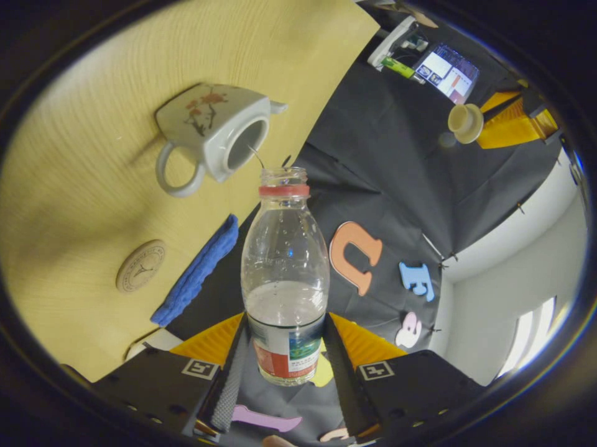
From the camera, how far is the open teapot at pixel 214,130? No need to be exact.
3 in
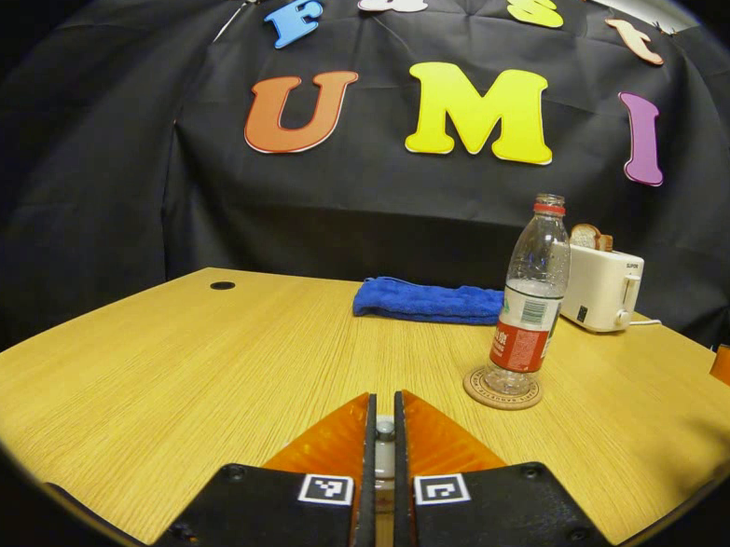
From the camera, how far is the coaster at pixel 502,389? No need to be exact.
10 in
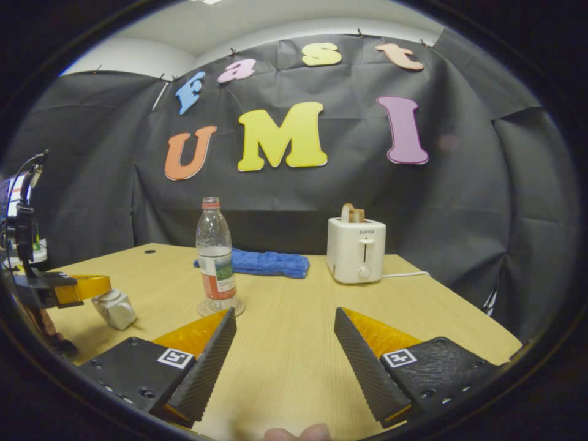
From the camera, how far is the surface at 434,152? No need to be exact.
20 in
